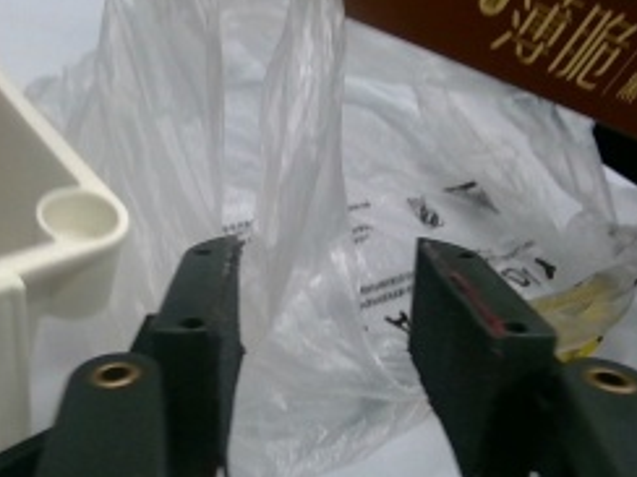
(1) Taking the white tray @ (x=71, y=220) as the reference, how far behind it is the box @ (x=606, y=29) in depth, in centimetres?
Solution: 5.1
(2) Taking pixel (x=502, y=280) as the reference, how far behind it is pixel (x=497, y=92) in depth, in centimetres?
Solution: 25.6
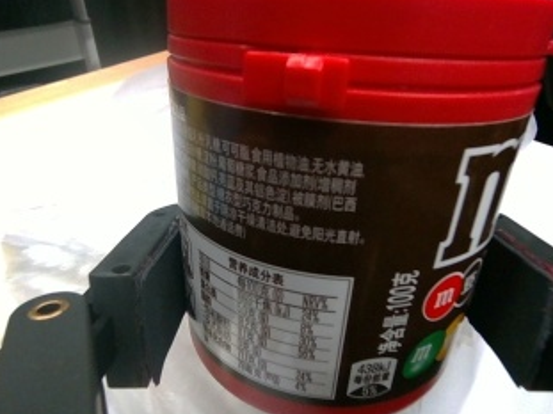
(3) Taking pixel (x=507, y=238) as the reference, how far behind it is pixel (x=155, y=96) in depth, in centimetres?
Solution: 36.7
